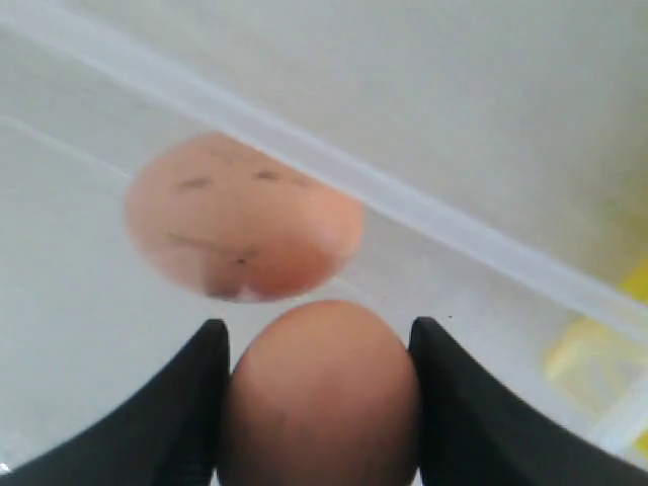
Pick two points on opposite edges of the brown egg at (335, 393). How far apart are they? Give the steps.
Real size: about 3.6 cm
Edge pixels: (227, 393), (418, 393)
Size in pixels = 418 - 227 = 191 px
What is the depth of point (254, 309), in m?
0.168
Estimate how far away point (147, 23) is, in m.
0.146
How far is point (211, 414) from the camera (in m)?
0.098
